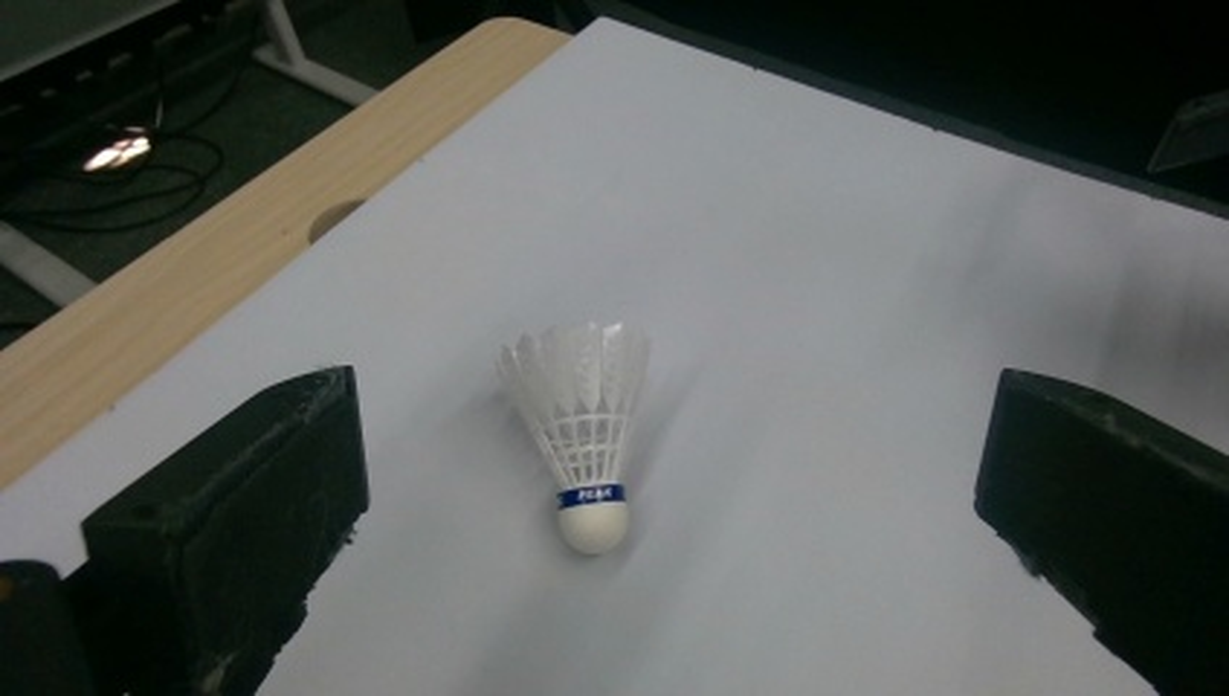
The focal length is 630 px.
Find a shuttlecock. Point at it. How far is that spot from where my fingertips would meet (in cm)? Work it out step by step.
Where the fingertips would meet: pixel (668, 390), depth: about 11.4 cm
Shuttlecock: pixel (581, 442), depth: about 23.4 cm
Forward = object depth - fingertip depth = 23.4 - 11.4 = 12.0 cm
Right of the fingertips: about -2.2 cm
Down from the fingertips: about 2.7 cm
Straight-line distance = sqrt(forward^2 + right^2 + down^2) = sqrt(12.0^2 + (-2.2)^2 + 2.7^2) = 12.5 cm
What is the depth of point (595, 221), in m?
0.355
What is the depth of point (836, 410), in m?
0.283
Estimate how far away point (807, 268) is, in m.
0.333
